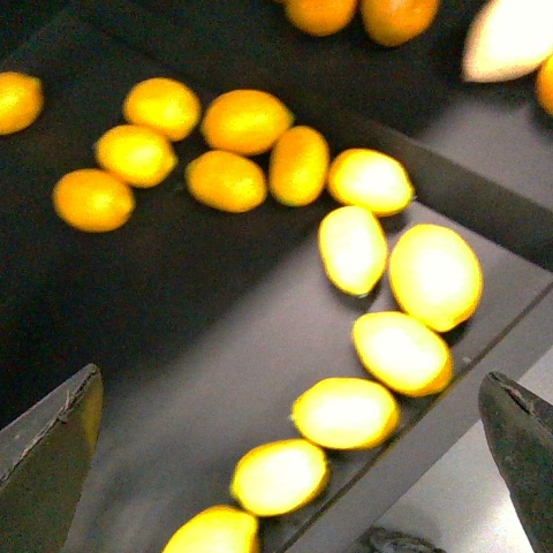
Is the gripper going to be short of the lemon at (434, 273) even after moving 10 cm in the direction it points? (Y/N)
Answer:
Y
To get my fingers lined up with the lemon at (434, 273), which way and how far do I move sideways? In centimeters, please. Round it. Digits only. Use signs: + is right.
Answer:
13
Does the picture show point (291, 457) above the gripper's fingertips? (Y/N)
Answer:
N
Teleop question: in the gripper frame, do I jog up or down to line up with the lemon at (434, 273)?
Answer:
down
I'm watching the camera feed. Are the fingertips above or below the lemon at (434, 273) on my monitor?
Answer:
below
